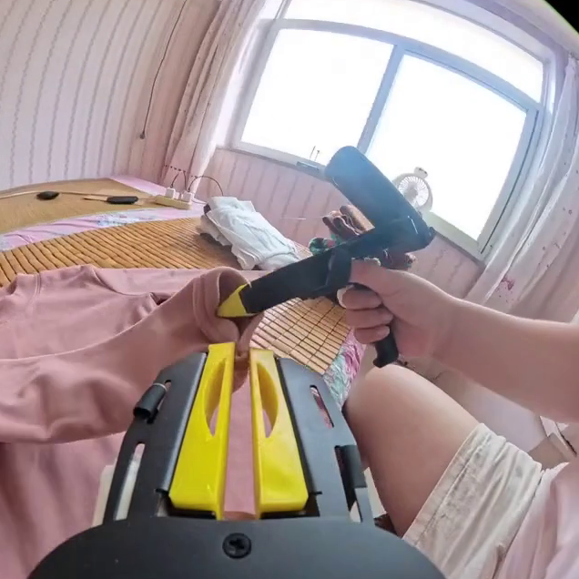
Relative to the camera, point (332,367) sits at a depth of 0.56 m.
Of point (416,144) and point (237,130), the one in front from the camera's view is point (416,144).
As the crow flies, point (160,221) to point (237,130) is 1.50 m.
